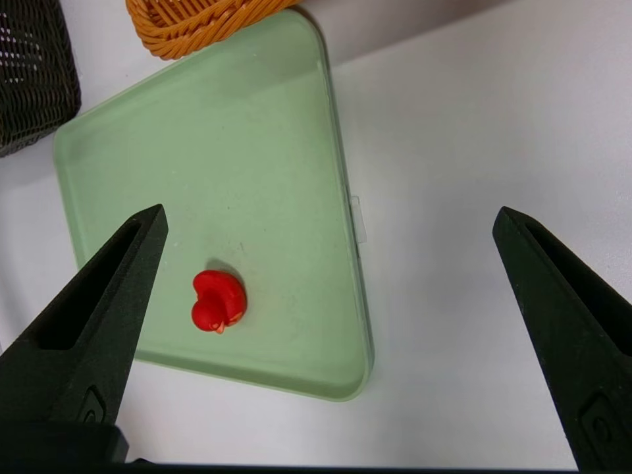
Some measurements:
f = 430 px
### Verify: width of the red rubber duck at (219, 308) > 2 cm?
yep

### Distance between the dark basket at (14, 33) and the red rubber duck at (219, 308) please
32.8 cm

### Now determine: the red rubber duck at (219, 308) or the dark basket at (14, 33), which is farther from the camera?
the dark basket

